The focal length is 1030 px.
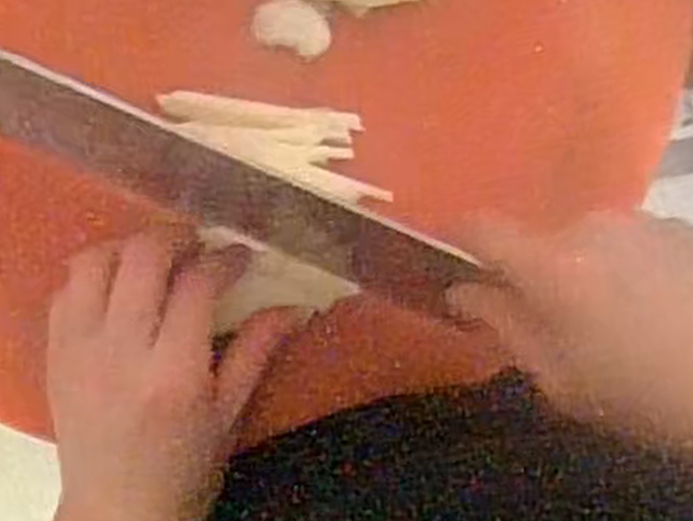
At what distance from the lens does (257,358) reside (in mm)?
417

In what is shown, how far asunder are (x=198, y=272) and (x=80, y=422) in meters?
0.073

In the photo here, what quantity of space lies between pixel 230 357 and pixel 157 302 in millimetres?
45

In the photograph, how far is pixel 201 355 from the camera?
15.32 inches

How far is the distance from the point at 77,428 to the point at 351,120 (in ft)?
0.567

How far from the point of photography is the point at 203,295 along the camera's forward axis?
1.287 feet

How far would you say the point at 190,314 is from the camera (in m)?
0.389

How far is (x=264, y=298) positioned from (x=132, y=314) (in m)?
0.074

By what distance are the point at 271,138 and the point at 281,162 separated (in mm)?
12

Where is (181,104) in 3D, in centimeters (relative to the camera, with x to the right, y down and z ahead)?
(-6.9, -6.5, 43.1)

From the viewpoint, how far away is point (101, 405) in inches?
15.11

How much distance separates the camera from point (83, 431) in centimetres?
38.9

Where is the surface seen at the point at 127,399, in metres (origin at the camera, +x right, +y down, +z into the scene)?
(-0.081, 0.052, 0.379)

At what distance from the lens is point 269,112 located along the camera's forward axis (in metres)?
0.441

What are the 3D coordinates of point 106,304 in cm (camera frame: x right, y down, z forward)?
(-8.9, 1.6, 38.1)

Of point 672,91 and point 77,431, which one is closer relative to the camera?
point 77,431

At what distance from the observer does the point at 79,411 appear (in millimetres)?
389

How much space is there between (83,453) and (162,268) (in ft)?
0.255

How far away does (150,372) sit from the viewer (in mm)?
378
